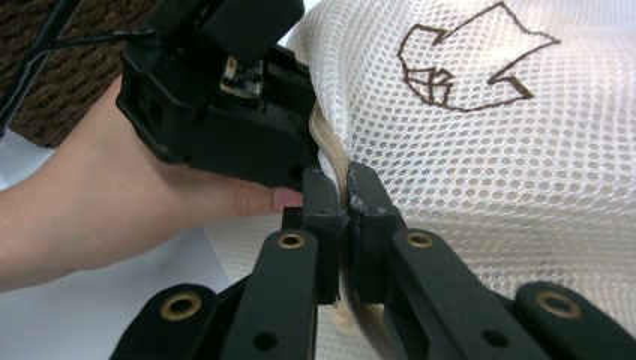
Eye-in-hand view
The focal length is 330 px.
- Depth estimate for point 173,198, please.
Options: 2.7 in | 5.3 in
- 5.3 in
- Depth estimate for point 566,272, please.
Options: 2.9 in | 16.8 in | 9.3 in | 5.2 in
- 5.2 in
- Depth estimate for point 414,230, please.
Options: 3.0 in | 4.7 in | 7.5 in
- 3.0 in
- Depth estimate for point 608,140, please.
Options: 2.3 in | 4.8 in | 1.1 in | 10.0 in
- 4.8 in
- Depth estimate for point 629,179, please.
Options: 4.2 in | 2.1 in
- 4.2 in
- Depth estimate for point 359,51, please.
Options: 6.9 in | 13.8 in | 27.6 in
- 6.9 in
